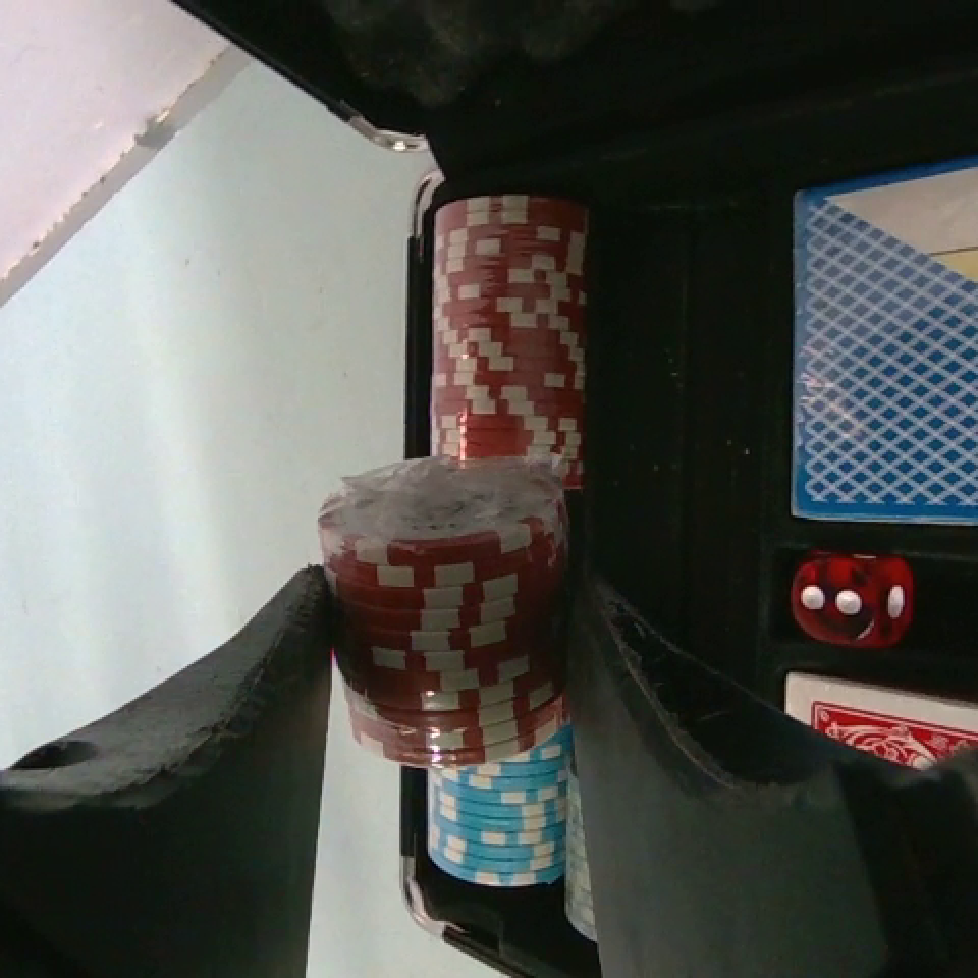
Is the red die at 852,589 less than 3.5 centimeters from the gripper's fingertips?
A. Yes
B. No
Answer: B
